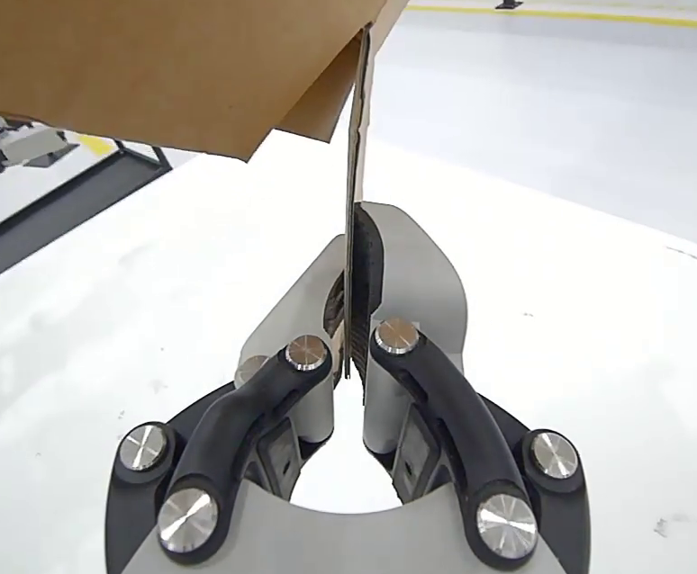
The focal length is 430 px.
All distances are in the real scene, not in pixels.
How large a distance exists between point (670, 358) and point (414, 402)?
0.307 meters

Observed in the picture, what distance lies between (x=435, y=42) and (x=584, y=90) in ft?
3.835

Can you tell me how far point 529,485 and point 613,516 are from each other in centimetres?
24.1

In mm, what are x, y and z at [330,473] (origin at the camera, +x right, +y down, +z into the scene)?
(-16, 125, 311)

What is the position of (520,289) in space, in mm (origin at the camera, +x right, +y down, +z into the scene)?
(141, 3, 367)

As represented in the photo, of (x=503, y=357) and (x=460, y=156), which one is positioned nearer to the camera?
(x=503, y=357)

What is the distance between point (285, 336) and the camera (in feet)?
0.311

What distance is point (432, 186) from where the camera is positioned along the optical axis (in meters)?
0.482

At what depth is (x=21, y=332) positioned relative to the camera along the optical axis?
0.477 metres

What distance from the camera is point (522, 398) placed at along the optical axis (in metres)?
0.310

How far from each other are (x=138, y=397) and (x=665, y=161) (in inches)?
71.33

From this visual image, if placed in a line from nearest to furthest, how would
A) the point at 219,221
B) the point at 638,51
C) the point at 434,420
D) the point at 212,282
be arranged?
the point at 434,420 → the point at 212,282 → the point at 219,221 → the point at 638,51

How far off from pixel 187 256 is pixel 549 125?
70.22 inches

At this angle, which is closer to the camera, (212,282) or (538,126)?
(212,282)

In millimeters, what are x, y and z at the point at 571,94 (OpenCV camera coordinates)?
(1045, -911, 1893)

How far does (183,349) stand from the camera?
41.3 centimetres

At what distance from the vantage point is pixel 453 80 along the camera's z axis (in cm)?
224.0

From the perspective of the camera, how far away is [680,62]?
185.7cm

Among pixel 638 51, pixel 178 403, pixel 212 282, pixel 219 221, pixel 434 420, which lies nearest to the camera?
pixel 434 420

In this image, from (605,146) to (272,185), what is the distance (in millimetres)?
1590

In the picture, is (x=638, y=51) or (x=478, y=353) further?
(x=638, y=51)

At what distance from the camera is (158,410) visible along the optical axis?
0.377 m

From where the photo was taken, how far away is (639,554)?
0.239m
